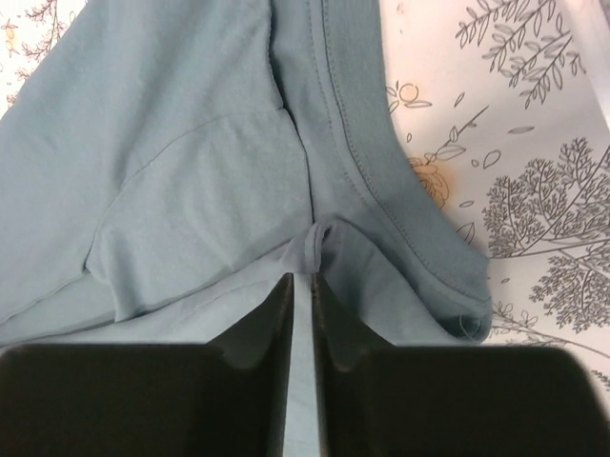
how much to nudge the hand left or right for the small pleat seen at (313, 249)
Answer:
Right by 0.5 centimetres.
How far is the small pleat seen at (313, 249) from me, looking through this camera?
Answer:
Approx. 17.9 centimetres.
